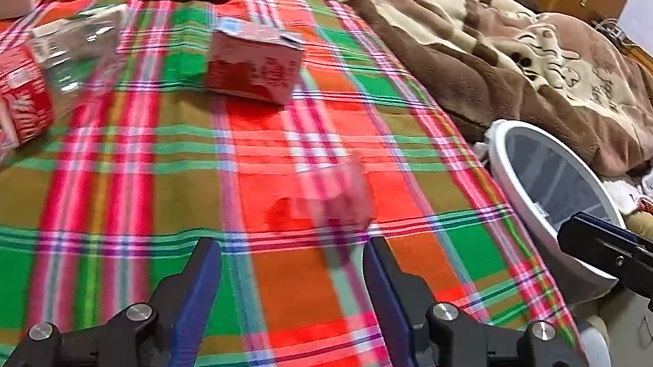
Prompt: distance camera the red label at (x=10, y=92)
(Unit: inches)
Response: 5.7in.

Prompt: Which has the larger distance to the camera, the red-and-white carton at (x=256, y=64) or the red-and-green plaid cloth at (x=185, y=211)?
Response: The red-and-white carton.

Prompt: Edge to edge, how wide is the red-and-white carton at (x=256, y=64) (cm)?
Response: 7.0cm.

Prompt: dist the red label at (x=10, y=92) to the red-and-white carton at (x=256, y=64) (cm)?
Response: 17.4cm.

